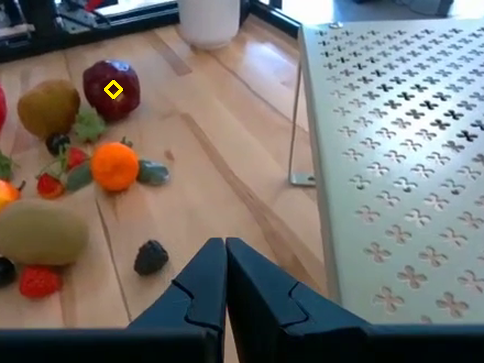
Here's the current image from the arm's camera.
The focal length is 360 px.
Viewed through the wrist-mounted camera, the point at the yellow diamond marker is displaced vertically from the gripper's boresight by 2.8 cm up.
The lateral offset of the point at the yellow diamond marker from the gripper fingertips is 10.4 cm left.
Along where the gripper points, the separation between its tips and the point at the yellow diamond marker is 31.8 cm.
